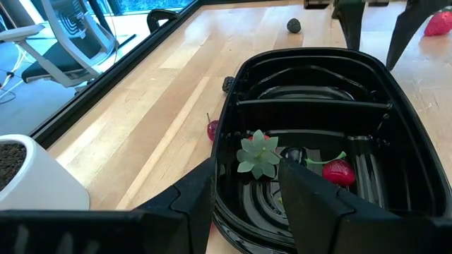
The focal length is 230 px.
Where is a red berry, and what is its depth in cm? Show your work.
Location: (337, 172)
Opposite edges: (323, 172), (354, 172)
Apparent size = 354 - 323 = 31 px
Actual size: about 2.4 cm
Depth = focal length * actual size / apparent size = 230 * 2.4 / 31 = 17.8 cm
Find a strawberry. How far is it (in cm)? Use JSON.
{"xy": [438, 27], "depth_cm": 33.9}
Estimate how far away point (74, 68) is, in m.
1.36
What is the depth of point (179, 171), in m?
0.23
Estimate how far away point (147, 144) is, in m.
0.26
